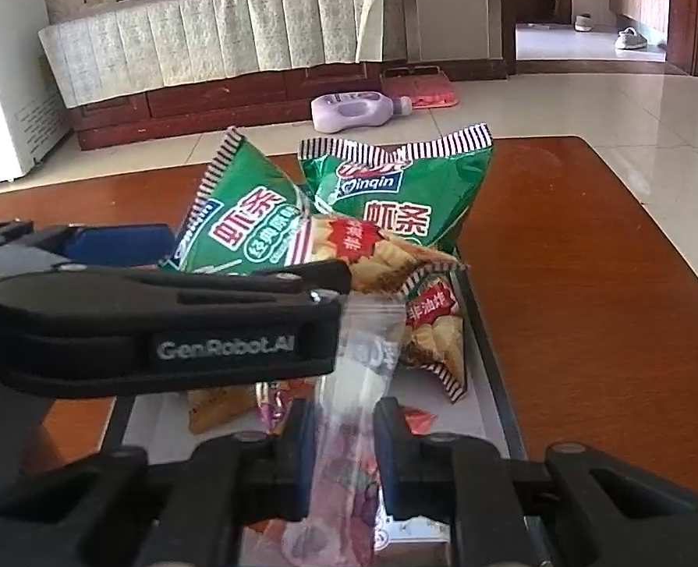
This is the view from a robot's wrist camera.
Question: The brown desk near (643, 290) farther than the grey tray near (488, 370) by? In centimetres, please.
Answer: 8.1

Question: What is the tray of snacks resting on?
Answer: The tray of snacks is resting on a brown table.

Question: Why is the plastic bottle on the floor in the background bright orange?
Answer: The bottle on the floor is not orange; it is light purple.

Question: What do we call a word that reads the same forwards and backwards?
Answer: A word that reads the same in both directions is called a palindrome.

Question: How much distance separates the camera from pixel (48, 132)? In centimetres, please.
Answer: 196.0

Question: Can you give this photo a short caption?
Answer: Gripper reaching over a tray of packaged snacks

